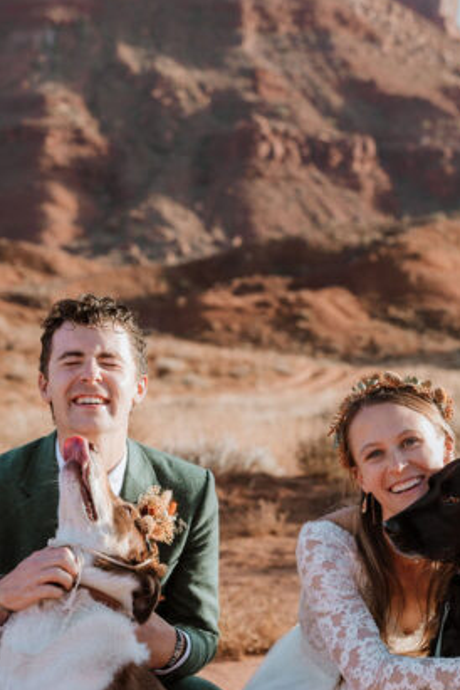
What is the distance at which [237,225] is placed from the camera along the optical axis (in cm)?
7711

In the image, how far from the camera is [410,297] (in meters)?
55.4

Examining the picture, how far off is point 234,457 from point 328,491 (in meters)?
1.32

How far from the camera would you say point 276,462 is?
15628 millimetres

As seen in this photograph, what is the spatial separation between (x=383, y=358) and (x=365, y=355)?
84cm

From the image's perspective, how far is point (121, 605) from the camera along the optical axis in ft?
13.4

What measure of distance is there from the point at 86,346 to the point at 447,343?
47.2 metres

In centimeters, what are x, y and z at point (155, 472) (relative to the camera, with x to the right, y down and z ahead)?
(-24, 40, 478)

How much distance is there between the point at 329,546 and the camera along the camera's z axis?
4.49 m

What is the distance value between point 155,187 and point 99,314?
249 ft

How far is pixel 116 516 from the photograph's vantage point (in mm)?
4073

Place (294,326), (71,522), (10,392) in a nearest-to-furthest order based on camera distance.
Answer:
(71,522) → (10,392) → (294,326)

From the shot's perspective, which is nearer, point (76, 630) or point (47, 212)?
point (76, 630)

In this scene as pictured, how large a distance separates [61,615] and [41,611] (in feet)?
0.18

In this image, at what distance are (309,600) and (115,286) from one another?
169 ft

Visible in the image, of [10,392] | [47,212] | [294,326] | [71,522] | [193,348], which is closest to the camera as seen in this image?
[71,522]

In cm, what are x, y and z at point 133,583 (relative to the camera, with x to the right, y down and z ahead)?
(-26, 64, 407)

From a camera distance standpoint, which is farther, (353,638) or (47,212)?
(47,212)

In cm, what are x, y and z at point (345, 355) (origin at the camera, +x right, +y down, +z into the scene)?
(356, 31, 4654)

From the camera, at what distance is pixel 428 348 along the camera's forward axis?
49.2 meters

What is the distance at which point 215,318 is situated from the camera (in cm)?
4801

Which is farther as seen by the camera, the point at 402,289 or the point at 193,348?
the point at 402,289

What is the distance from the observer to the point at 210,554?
4901mm
